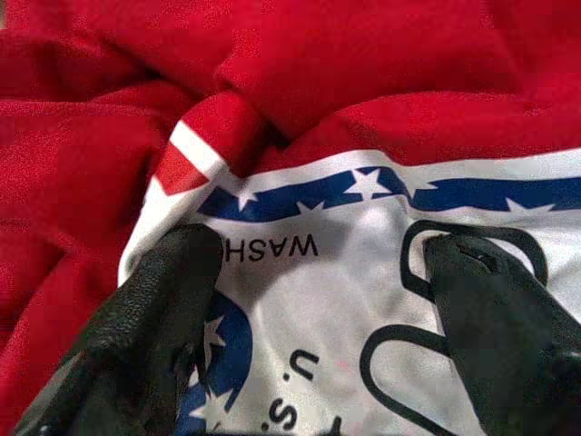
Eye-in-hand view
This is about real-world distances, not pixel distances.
The vector from point (369, 109) to point (430, 276) has a length of 5 centimetres.
Measured from the camera, point (173, 416) is 7 centimetres away.
The distance between the lens and point (369, 109) is 9 centimetres.
Point (120, 97) has a depth from the camera of 10 centimetres.
The range from the camera to point (461, 128) is 8 centimetres.
Looking through the camera, point (430, 276) is about 9 centimetres away.
In camera coordinates, point (440, 138) has a depth of 8 centimetres.
